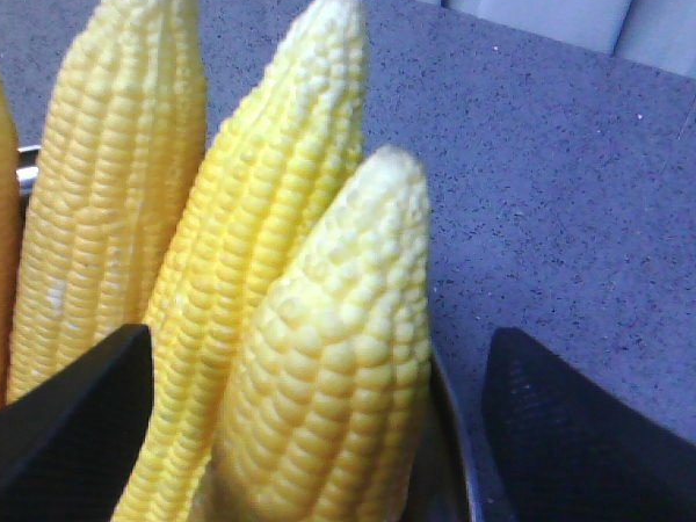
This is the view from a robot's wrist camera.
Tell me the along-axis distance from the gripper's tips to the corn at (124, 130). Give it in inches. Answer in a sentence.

The forward distance from the fingertips along the gripper's pointing direction to the corn at (124, 130) is 1.8 in.

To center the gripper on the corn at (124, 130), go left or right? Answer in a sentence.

To reach the corn at (124, 130), the hand has to go left.

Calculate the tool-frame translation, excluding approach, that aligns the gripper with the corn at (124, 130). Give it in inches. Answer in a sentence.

To line the gripper up with the corn at (124, 130) in its own frame, it should move 2.0 in to the left and 1.6 in up.

